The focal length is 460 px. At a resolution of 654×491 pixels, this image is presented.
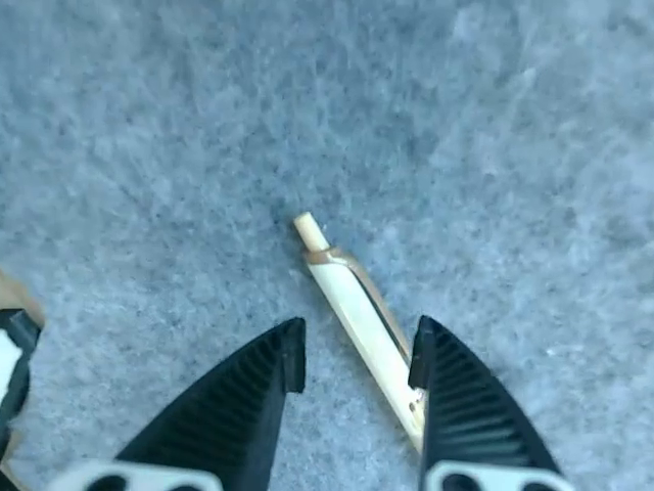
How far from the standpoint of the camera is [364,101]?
0.408ft

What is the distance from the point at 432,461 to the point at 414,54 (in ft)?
0.318

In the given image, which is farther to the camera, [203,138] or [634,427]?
[634,427]

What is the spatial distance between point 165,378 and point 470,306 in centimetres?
9.8

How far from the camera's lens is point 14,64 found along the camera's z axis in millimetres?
123

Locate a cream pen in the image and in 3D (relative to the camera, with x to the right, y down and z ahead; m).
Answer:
(353, 303), at (0.004, 0.017, 0.133)

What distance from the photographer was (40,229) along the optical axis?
0.440 ft

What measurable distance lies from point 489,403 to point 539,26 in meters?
0.095

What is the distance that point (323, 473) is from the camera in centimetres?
15.8

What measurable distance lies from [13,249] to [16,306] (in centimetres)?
1.9

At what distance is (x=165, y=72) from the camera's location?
123mm

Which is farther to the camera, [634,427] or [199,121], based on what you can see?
[634,427]

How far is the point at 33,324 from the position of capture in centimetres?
14.1

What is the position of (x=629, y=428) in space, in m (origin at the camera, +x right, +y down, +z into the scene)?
(0.096, 0.060, 0.152)

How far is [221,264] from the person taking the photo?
137 mm

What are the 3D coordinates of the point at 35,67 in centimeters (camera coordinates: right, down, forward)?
(-8.2, -4.8, 12.3)

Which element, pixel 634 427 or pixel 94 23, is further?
pixel 634 427

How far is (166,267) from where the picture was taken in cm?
13.7
